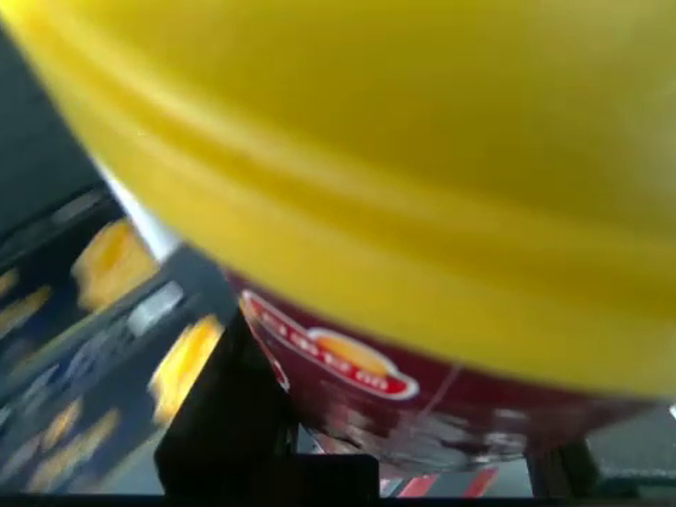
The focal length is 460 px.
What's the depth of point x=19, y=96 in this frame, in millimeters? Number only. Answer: 359
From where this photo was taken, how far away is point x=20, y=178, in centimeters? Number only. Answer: 38.7
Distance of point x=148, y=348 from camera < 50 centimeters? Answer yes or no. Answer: yes
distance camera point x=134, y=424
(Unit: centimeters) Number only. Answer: 34.6
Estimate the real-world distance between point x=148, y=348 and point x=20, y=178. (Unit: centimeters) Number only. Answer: 19.0
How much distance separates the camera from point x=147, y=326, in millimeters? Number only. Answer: 318
